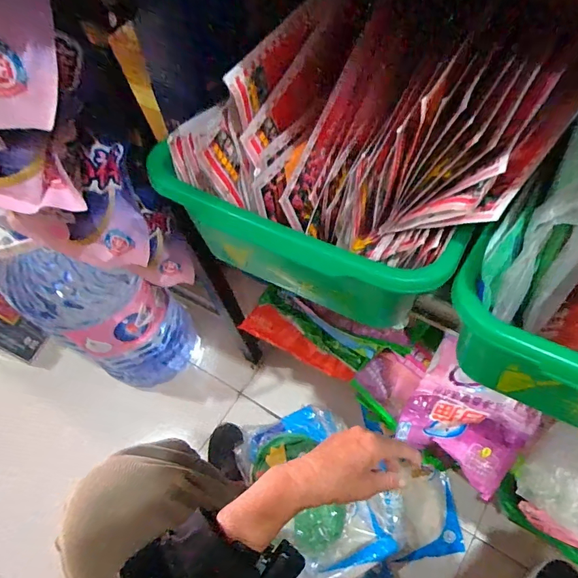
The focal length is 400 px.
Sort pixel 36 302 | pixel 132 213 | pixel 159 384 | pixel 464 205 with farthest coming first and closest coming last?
pixel 159 384
pixel 36 302
pixel 132 213
pixel 464 205

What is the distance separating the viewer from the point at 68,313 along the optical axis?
857 millimetres

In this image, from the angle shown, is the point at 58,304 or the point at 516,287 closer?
the point at 516,287

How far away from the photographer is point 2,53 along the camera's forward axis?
1.029ft

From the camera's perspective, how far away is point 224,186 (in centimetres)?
42.4

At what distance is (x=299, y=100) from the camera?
42.6 cm

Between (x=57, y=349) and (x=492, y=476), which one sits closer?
(x=492, y=476)

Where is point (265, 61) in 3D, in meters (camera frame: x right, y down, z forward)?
(-0.016, -0.190, 0.388)

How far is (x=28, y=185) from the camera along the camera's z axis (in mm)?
386

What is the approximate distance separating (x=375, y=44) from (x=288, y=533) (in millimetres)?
703

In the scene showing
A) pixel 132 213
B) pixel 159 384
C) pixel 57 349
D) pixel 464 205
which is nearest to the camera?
pixel 464 205

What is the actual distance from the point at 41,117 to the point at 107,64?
0.309 ft

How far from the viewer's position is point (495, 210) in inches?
11.55

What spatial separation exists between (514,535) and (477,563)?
9.3cm

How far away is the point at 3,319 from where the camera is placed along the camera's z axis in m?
0.929

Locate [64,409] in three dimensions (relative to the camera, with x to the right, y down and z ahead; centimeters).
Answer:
(-64.6, 36.3, 122.2)

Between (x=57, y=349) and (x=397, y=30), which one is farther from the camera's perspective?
(x=57, y=349)

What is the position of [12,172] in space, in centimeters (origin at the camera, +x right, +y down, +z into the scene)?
(-22.4, -9.0, 38.5)

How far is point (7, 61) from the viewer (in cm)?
31.6

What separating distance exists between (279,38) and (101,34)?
14.2cm

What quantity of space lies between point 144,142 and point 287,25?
181mm

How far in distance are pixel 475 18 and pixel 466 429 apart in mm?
425

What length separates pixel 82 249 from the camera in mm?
481
